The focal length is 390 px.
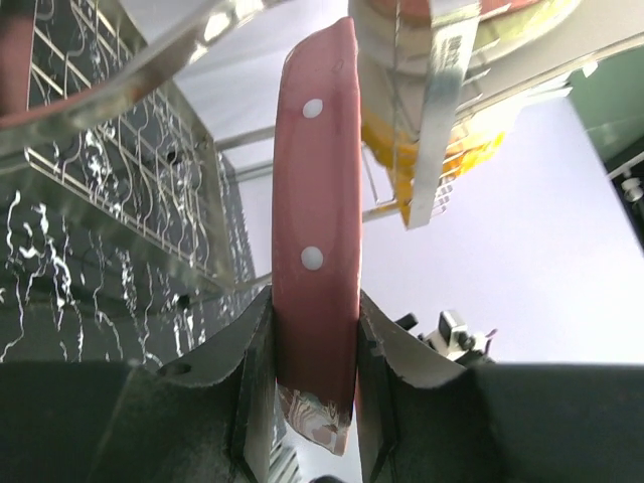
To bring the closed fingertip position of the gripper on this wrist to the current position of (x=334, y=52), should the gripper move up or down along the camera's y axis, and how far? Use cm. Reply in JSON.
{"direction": "up", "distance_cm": 7.2}

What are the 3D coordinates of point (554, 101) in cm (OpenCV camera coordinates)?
(64.2, -40.0, 107.7)

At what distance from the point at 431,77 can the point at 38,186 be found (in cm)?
34.8

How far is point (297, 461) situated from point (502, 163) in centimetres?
92.7

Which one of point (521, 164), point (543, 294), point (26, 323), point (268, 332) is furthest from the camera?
point (521, 164)

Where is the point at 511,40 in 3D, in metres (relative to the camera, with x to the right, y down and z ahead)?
(0.141, -0.153, 0.290)

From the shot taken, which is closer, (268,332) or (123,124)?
(268,332)

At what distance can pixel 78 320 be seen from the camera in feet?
1.171

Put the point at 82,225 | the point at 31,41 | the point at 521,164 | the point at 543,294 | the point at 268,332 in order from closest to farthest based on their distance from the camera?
the point at 268,332
the point at 31,41
the point at 82,225
the point at 543,294
the point at 521,164

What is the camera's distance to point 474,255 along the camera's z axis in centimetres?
99.7

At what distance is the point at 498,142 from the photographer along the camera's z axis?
435 mm

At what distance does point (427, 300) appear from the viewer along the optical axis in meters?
0.984

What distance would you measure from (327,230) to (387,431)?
0.053 metres

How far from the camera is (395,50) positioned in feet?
1.065

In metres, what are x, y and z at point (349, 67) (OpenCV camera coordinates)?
(0.007, -0.048, 0.105)

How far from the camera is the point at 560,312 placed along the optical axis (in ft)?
3.082

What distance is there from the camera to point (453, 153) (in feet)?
1.351

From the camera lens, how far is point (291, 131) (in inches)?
4.16

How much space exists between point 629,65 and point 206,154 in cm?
201.2

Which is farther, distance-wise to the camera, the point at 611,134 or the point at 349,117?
the point at 611,134

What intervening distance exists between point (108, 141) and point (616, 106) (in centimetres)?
240.1

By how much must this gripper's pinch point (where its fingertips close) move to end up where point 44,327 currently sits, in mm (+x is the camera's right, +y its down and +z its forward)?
(-226, 48, 168)

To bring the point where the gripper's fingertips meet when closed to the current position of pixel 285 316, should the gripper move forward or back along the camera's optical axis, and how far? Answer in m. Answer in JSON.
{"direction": "back", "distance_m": 0.039}

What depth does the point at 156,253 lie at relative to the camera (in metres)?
0.529

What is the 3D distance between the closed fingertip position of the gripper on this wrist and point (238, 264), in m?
0.774

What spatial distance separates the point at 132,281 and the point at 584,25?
1.658 feet

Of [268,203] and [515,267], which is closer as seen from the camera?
[515,267]
